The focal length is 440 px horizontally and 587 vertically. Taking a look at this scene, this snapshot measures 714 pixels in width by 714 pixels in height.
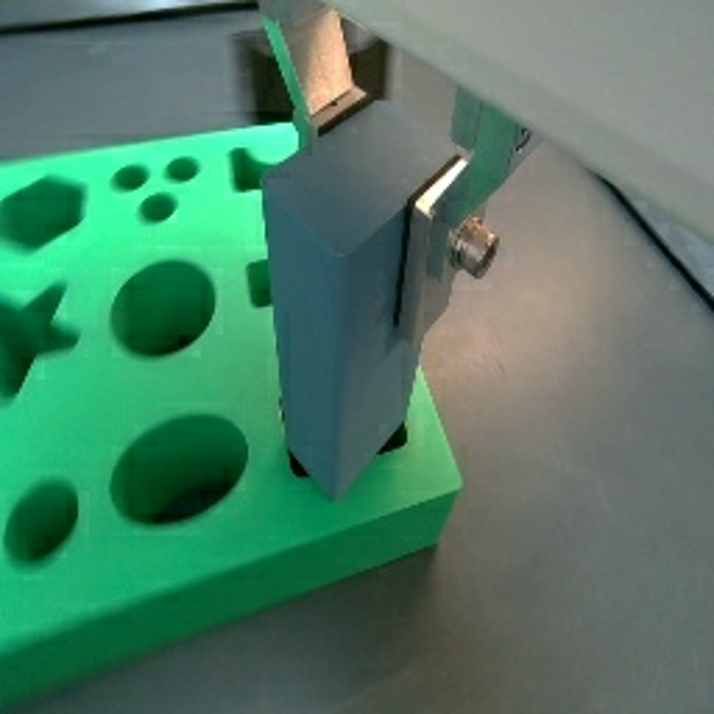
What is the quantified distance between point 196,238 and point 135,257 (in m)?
0.034

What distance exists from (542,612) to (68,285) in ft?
0.885

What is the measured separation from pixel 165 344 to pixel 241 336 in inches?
3.14

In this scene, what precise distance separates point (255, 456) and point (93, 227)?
0.152 metres

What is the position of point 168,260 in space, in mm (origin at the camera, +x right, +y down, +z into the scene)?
(-99, -41, 241)

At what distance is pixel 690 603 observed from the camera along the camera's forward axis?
0.215m

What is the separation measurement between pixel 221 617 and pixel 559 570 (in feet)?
0.543

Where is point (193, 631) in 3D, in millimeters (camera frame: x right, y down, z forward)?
(-69, 91, 194)

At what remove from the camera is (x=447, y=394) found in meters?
0.268

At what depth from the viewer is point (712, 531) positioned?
234mm

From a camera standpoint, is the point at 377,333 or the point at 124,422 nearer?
the point at 377,333

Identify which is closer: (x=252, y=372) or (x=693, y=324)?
(x=252, y=372)

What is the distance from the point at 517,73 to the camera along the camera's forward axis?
0.208 feet

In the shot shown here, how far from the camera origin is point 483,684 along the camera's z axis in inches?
7.62

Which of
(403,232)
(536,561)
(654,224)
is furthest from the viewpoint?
(654,224)

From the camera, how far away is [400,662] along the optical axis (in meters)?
0.197

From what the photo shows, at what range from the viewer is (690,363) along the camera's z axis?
28.9cm

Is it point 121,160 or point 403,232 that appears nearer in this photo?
point 403,232

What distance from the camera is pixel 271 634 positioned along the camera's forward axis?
19.9cm

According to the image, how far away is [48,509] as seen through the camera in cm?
18.4

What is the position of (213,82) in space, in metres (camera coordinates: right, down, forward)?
(-0.134, -0.206, 0.428)

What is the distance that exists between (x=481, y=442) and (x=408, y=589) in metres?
0.079

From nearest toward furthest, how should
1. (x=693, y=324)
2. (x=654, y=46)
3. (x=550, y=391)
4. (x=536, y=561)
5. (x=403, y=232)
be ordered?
(x=654, y=46) → (x=403, y=232) → (x=536, y=561) → (x=550, y=391) → (x=693, y=324)
